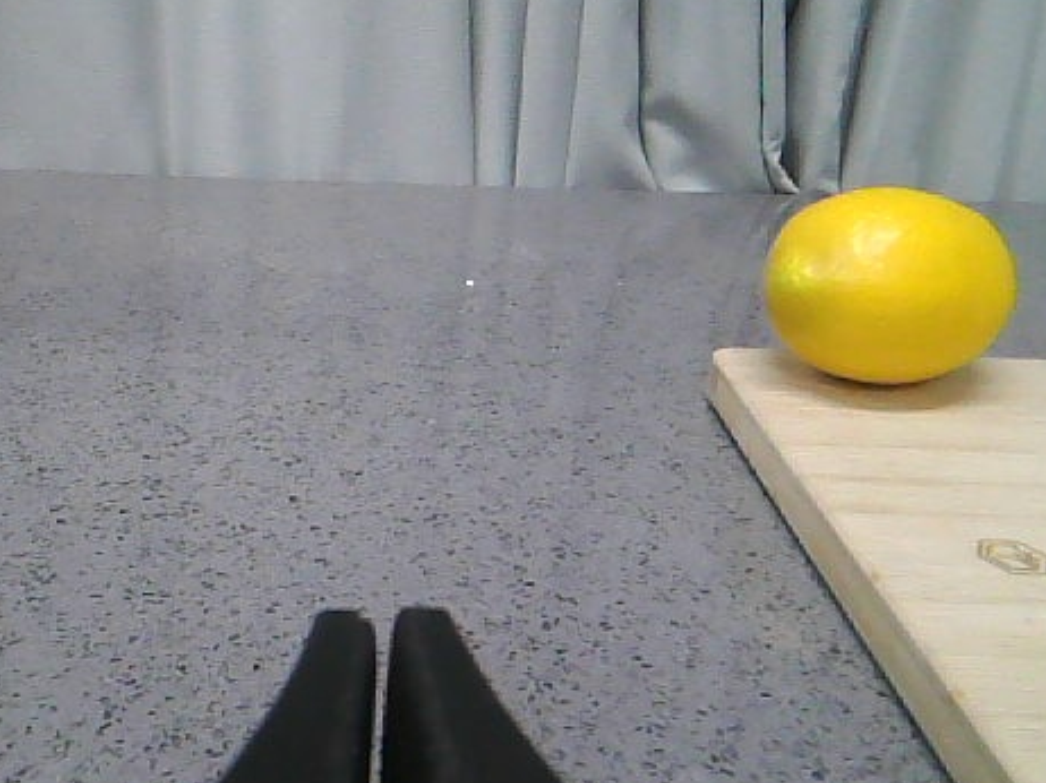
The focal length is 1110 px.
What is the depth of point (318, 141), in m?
0.712
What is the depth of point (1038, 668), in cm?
23.9
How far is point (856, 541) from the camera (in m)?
0.284
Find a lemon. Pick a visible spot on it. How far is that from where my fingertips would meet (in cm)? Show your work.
Where the fingertips would meet: at (379, 690), depth ≈ 11.6 cm
Lemon: at (888, 281), depth ≈ 33.8 cm
Forward = object depth - fingertip depth = 33.8 - 11.6 = 22.2 cm
Right of the fingertips ≈ 15.2 cm
Down from the fingertips ≈ -6.1 cm
Distance = sqrt(forward^2 + right^2 + down^2) = sqrt(22.2^2 + 15.2^2 + (-6.1)^2) = 27.6 cm
